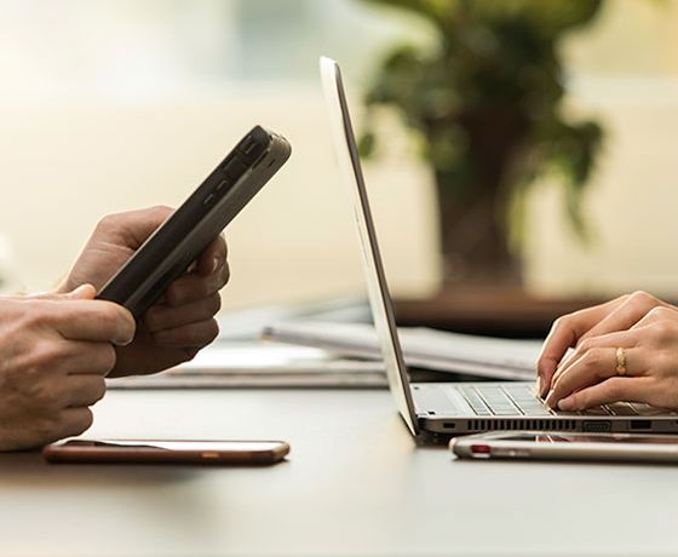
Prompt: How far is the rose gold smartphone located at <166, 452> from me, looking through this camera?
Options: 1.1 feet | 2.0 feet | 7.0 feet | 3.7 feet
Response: 3.7 feet

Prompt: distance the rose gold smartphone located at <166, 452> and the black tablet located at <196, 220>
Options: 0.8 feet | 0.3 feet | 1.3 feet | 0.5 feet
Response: 0.5 feet

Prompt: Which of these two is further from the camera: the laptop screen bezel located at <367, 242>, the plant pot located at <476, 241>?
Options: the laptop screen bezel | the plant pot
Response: the plant pot

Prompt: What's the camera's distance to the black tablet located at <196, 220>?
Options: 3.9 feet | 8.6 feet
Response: 3.9 feet

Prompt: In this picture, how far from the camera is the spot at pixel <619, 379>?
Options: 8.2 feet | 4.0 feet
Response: 4.0 feet

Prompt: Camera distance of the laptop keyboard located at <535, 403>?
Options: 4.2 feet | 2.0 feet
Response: 4.2 feet

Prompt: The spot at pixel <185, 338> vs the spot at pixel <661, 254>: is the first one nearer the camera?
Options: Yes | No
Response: Yes

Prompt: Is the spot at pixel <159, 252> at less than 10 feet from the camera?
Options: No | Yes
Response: Yes

